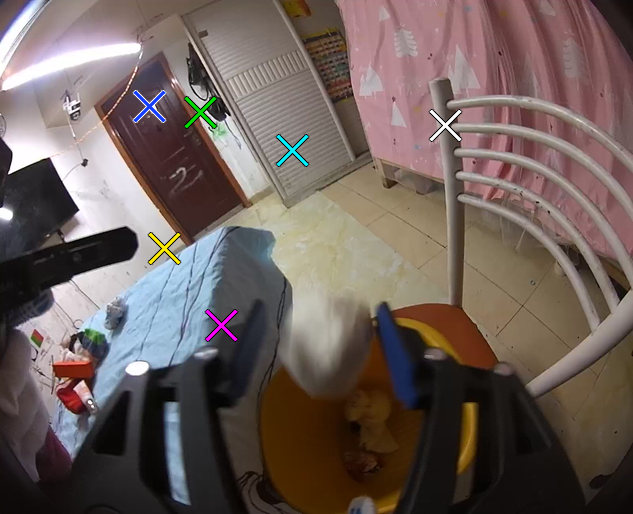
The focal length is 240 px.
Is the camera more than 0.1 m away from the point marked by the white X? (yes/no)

yes

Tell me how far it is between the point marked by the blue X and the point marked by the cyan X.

1.65 m

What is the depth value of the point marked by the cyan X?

1.90 m

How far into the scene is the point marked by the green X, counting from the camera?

1.93 m

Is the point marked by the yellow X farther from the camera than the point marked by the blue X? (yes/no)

yes

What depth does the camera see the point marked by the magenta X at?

0.23 m

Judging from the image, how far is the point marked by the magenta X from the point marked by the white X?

0.37 m

